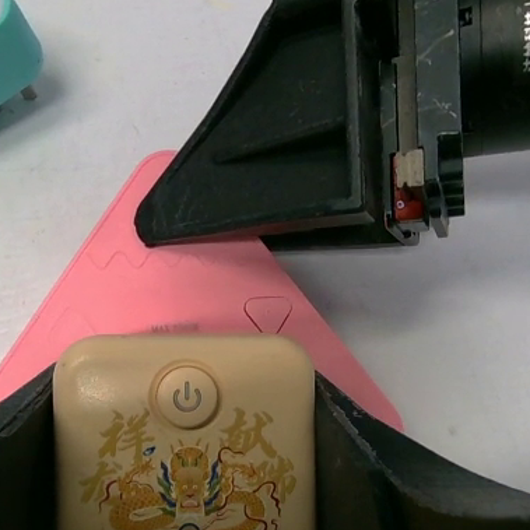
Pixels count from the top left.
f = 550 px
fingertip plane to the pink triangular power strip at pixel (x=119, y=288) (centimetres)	4
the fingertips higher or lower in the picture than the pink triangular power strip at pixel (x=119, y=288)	lower
